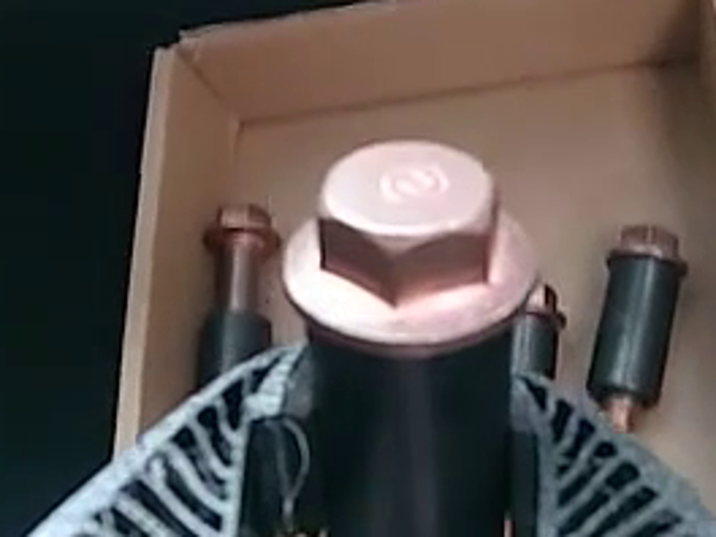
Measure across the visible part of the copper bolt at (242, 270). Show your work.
True size ≈ 2.9 cm
Edges: (242, 204), (242, 310)
Size in the image = 310 − 204 = 106 px
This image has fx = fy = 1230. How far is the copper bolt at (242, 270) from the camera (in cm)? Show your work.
Depth = focal length × true size ÷ size in the image = 1230 × 2.9 ÷ 106 = 33.7 cm
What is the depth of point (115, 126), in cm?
38.7
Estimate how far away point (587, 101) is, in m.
0.351
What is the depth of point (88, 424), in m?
0.339
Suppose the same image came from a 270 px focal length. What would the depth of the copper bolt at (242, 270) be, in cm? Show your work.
Depth = focal length × true size ÷ size in the image = 270 × 2.9 ÷ 106 = 7.4 cm
